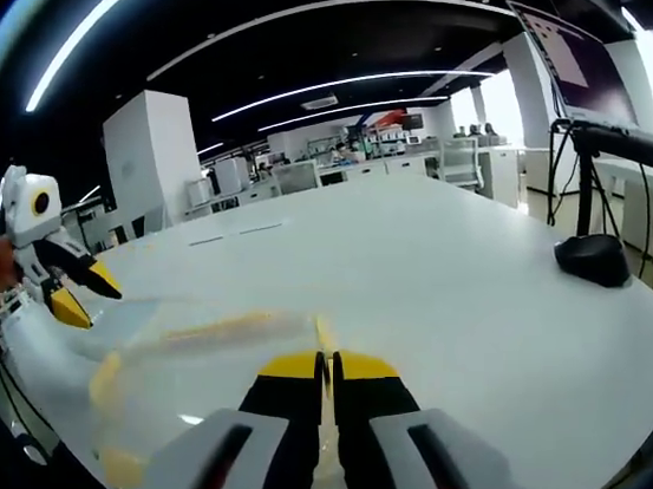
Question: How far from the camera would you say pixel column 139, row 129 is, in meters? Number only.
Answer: 2.347

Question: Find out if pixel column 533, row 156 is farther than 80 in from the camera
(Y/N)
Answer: Y

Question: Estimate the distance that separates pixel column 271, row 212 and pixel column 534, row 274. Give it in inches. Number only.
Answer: 30.2

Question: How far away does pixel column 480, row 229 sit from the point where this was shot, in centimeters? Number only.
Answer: 31.0

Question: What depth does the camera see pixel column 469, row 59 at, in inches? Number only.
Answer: 149.2

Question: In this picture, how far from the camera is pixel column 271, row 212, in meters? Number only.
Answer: 0.824

